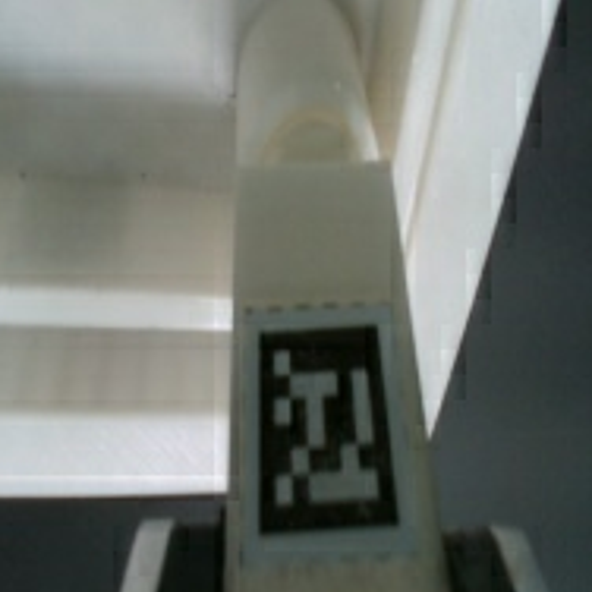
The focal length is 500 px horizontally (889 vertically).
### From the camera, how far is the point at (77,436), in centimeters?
The point at (77,436) sits about 13.4 cm away.

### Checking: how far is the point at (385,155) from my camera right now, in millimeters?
Depth: 120 mm.

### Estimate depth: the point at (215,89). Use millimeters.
I'd say 131 mm.

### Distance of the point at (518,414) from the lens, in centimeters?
About 20.5 cm.

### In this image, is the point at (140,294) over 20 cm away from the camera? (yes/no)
No.

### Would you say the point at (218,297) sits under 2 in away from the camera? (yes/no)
No.

